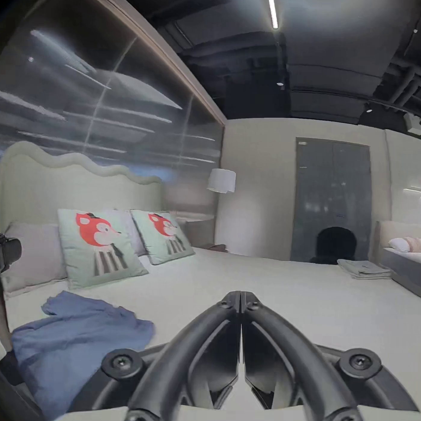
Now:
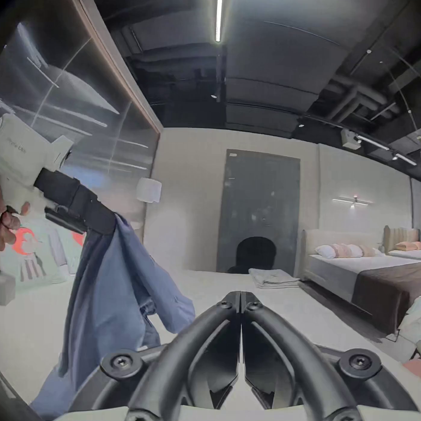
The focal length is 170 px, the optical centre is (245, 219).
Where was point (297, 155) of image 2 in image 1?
[366, 142]
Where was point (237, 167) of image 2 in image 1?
[308, 156]
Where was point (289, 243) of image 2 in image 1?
[363, 235]
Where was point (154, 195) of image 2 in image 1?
[228, 185]
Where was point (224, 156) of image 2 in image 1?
[294, 144]
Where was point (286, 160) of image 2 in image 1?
[356, 147]
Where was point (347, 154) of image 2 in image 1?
[414, 140]
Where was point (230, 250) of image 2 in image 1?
[307, 240]
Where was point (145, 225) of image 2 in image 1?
[217, 217]
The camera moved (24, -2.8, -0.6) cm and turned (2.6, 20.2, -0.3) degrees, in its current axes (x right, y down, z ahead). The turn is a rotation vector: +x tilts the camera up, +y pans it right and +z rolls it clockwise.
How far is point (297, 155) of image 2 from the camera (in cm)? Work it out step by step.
Same point in image 1: (366, 142)
Lens distortion: too large to triangulate
Depth ≈ 315.0 cm
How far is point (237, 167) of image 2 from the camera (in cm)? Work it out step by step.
Same point in image 1: (308, 156)
Lens distortion: too large to triangulate
Depth ≈ 300.7 cm
